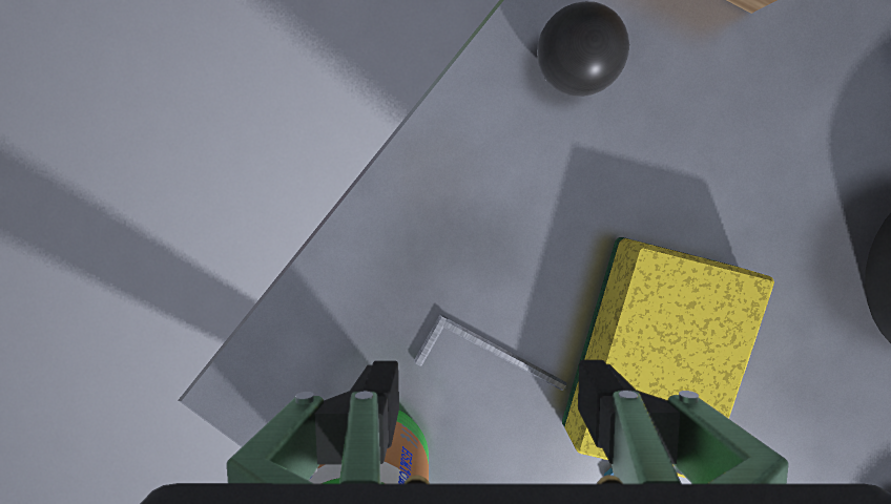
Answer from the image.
remaining fingertip advance to the sponge at (671, 328) (cm): 10
the ball at (583, 48) approach depth from fingertips (cm): 10
lateral and vertical fingertip move to the ball at (583, 48) (cm): right: 5, up: 12
TCP centering move for pixel (731, 92) (cm): right: 13, up: 10
fingertip advance needed to reach the hex key at (485, 345) (cm): 13
pixel (265, 312) from gripper fingertips (cm): 17
